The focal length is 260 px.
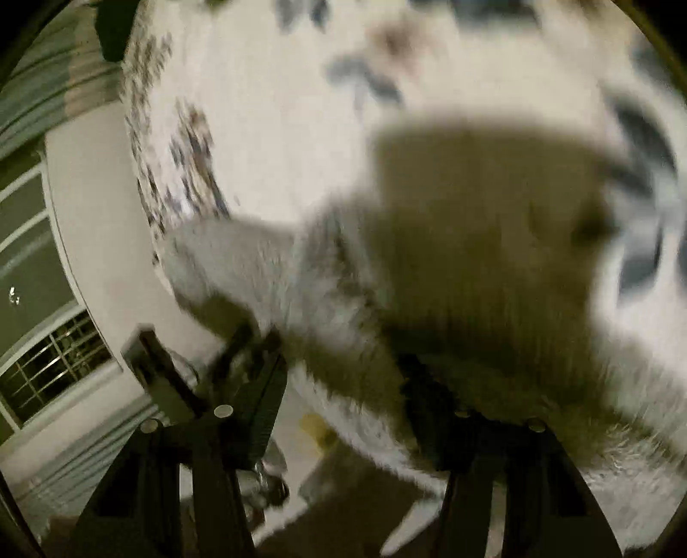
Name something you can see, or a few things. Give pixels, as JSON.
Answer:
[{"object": "barred window", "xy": [39, 258]}, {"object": "pants", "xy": [472, 258]}, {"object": "striped curtain", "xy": [43, 86]}]

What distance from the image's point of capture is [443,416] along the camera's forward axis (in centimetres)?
7.1
